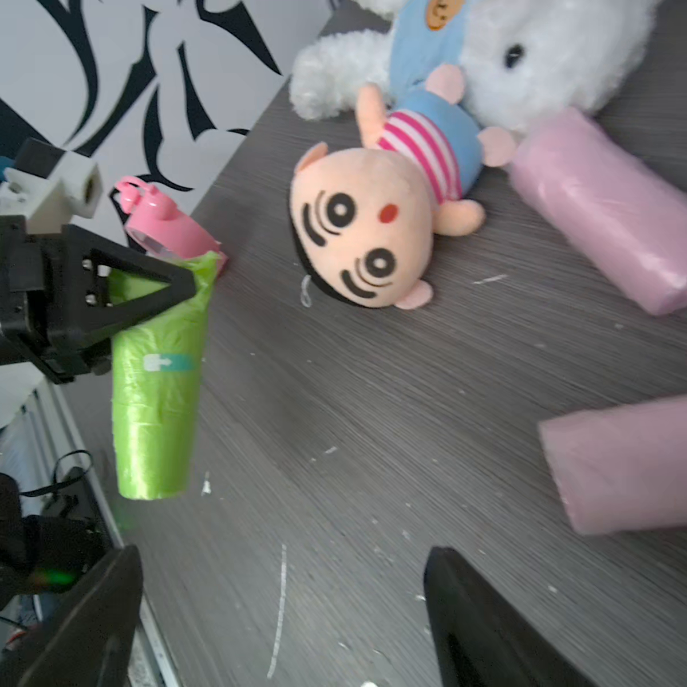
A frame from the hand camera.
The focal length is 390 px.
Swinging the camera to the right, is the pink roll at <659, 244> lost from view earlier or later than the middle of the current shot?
later
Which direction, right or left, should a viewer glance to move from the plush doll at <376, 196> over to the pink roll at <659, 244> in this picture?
right
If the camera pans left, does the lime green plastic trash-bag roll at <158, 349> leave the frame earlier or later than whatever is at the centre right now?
later
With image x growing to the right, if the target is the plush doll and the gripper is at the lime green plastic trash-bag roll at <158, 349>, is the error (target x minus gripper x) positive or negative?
positive
